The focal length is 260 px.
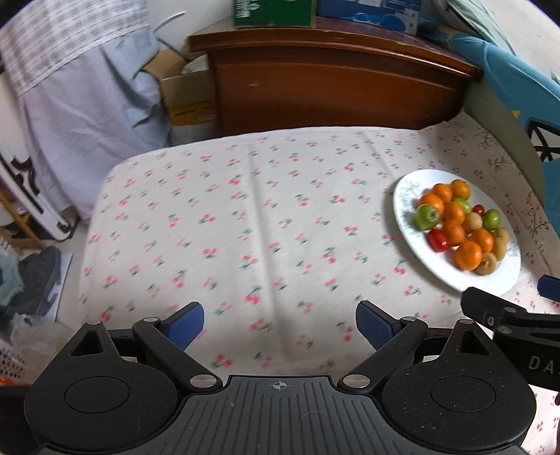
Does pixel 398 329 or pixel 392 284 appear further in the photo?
pixel 392 284

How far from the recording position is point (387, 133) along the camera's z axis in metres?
0.39

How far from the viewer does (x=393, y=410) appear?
0.05 metres

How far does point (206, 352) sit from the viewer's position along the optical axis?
0.675 feet

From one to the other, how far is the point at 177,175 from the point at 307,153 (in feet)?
0.60

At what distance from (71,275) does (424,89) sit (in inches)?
39.41

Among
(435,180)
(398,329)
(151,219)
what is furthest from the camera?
(435,180)

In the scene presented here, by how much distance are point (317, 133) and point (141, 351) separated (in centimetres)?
38.5

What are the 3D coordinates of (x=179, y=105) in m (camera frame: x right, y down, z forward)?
(-0.233, -0.313, 0.509)

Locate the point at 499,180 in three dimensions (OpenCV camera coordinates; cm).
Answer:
(33.9, -9.6, 29.2)

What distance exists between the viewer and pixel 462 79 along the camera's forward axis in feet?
1.04

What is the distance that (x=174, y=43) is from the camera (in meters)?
0.58

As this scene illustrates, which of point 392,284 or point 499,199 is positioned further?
point 499,199

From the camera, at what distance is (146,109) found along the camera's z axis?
48.3 cm

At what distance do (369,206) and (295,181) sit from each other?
97 mm

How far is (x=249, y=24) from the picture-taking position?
0.909ft

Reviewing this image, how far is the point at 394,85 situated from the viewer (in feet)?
1.17

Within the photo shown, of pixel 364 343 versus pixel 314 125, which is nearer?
pixel 364 343

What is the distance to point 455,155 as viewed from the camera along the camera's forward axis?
0.36 meters

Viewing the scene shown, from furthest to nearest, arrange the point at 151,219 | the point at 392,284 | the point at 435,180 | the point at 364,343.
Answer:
1. the point at 435,180
2. the point at 151,219
3. the point at 392,284
4. the point at 364,343

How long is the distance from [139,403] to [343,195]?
303mm

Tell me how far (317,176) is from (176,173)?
0.632 ft

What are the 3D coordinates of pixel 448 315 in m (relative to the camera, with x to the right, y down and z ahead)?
(0.172, 0.076, 0.220)
